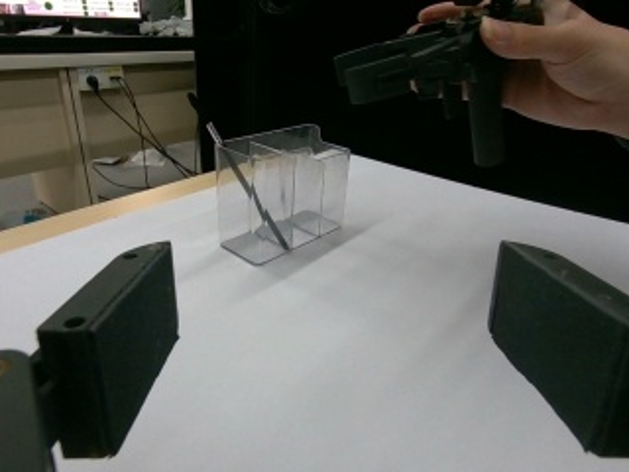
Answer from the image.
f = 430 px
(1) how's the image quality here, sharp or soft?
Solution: a bit soft and grainy
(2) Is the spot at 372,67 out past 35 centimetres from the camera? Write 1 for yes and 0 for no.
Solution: 0
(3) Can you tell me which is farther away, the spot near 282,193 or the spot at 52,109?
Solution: spot at 52,109
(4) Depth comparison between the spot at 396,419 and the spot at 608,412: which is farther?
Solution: spot at 396,419
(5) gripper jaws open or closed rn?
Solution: open
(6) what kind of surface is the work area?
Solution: It's a plain white tabletop with a light wood-coloured edge.
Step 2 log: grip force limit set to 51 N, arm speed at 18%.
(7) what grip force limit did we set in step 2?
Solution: 51 N
